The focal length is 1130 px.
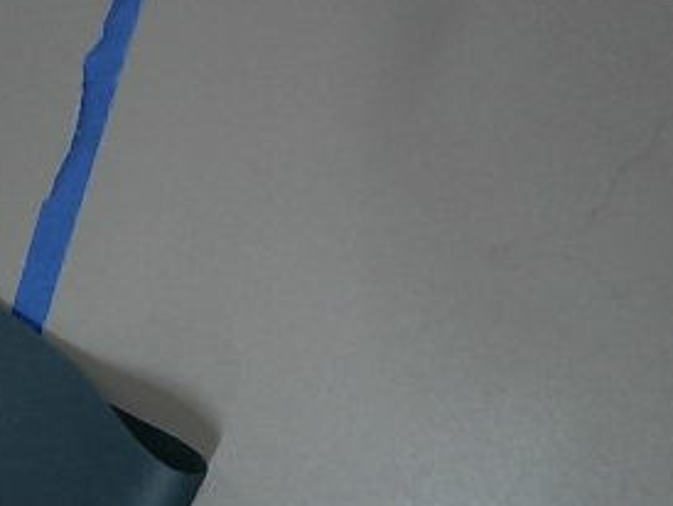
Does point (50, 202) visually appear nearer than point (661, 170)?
No

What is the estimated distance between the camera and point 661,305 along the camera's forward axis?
0.25 metres

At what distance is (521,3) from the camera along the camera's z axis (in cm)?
24.3

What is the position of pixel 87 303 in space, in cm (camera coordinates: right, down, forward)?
(-6.3, 1.3, 28.6)

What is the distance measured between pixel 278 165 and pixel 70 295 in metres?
0.07

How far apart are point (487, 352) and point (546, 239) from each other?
0.098ft

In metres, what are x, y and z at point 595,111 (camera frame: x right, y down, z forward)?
(0.055, -0.030, 0.243)

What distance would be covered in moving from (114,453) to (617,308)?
0.13m

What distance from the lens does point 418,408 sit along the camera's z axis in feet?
0.88

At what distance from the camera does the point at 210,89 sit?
266 millimetres

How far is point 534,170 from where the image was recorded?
249 millimetres

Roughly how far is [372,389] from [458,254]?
3.9 cm

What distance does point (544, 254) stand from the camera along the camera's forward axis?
0.25 m

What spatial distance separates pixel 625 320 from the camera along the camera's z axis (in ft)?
0.82

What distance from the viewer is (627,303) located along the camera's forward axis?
25.0 cm

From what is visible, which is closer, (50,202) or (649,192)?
(649,192)

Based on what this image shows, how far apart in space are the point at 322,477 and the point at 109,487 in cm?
5.3

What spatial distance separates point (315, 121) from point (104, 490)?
0.10 metres

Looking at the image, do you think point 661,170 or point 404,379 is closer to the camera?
point 661,170

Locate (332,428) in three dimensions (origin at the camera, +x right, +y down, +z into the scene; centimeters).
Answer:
(-0.1, 4.3, 27.5)

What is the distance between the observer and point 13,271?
0.950 ft
